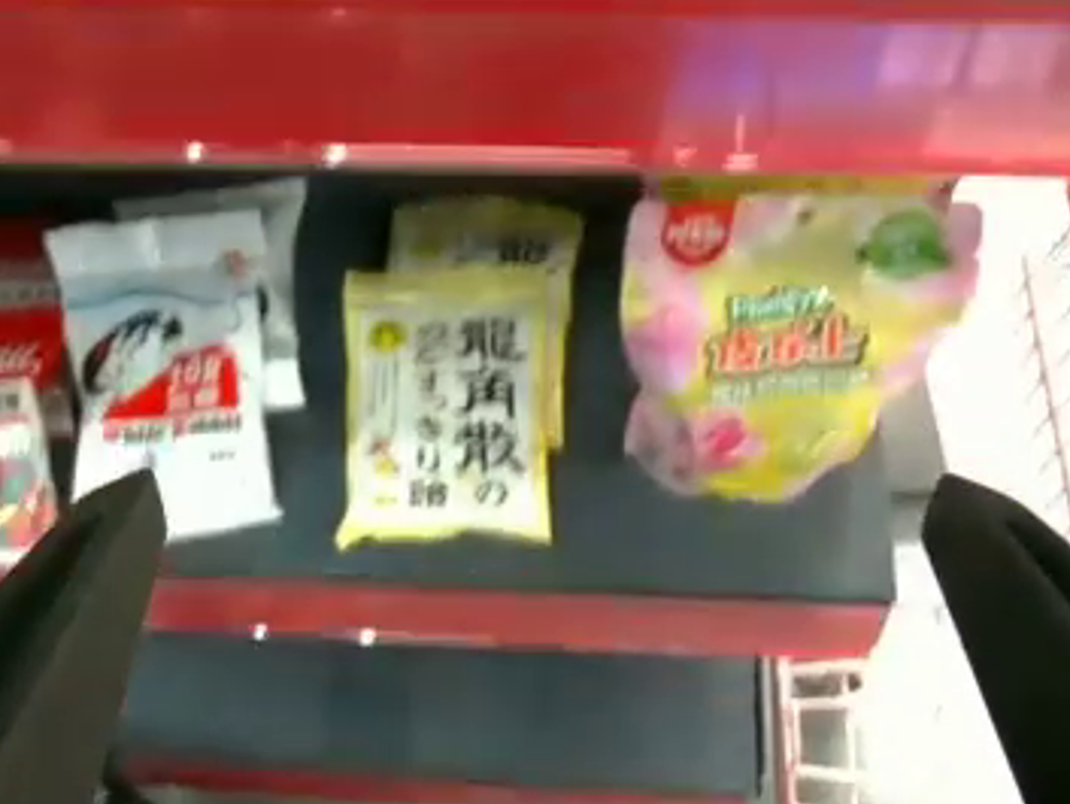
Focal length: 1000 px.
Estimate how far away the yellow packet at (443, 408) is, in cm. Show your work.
Real size ≈ 12.4 cm
Endpoints: (345, 407), (539, 409)
Size in the image = √((539 - 345)² + (409 - 407)²) = 194 px
Depth = focal length · real size / size in the image = 1000 · 12.4 / 194 = 63.9 cm
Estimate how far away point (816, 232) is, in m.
0.482
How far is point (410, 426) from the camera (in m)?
0.628
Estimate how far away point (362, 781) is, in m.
0.992
